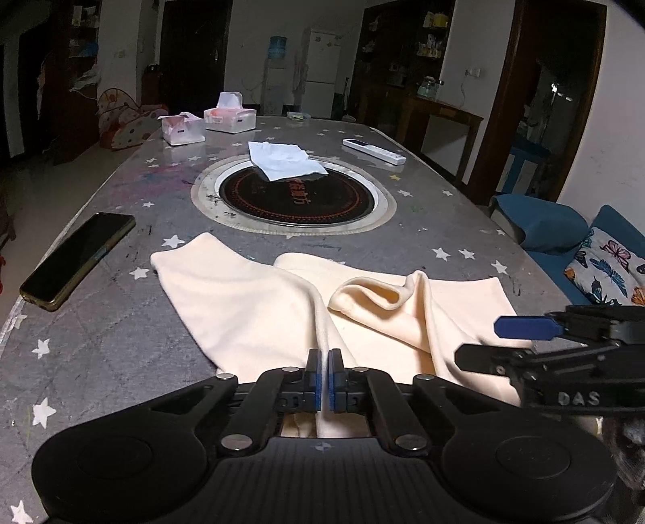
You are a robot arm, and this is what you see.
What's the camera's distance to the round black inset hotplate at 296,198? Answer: Roughly 42.0cm.
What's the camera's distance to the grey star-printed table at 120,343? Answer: Roughly 19.3cm.
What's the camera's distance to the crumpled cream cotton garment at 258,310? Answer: Roughly 21.9cm.
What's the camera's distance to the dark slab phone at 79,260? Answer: Roughly 24.0cm.
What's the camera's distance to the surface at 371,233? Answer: Roughly 36.5cm.
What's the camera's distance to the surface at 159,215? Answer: Roughly 33.7cm.
